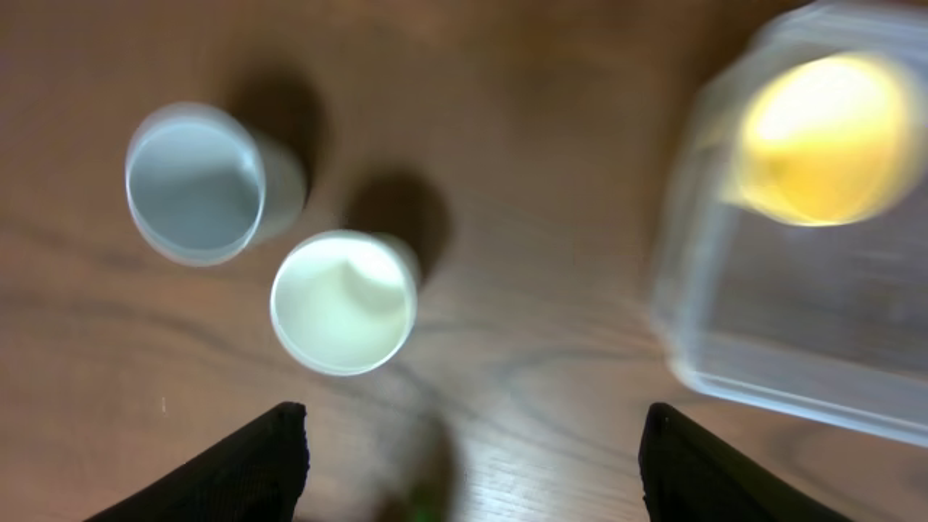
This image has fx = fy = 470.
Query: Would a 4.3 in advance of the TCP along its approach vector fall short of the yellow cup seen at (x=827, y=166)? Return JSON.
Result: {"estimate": true}
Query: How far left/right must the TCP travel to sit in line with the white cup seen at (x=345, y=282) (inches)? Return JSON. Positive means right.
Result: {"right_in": -3.1}
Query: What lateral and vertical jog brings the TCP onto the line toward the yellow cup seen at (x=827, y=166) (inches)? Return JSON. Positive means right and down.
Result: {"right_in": 7.1, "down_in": -0.5}
